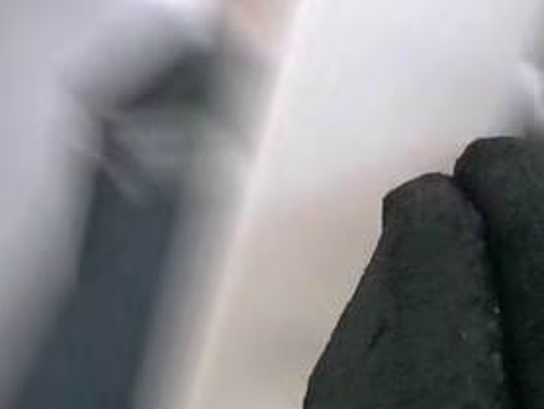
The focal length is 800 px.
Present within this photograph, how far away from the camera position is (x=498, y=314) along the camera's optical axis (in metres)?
0.067

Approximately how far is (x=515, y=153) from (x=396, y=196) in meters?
0.014

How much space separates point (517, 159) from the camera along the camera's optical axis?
84mm

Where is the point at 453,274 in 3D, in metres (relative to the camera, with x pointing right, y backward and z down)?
(0.016, -0.069, 0.006)

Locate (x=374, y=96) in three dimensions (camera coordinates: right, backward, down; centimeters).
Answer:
(1.3, -10.1, -1.4)

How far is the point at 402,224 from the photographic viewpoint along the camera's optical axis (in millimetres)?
79

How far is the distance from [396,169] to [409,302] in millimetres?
38

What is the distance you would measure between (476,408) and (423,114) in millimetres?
50

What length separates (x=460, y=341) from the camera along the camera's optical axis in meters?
0.063

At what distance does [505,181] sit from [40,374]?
0.796 ft

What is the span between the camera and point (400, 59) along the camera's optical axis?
3.90 inches

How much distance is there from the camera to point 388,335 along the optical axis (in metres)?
0.066

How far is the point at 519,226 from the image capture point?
0.072m

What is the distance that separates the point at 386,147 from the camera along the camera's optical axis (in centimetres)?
10.2

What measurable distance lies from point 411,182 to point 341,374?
0.094ft

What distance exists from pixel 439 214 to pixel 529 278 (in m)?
0.014

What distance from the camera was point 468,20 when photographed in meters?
0.097

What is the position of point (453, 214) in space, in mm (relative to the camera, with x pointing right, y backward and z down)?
(18, -78, 1)
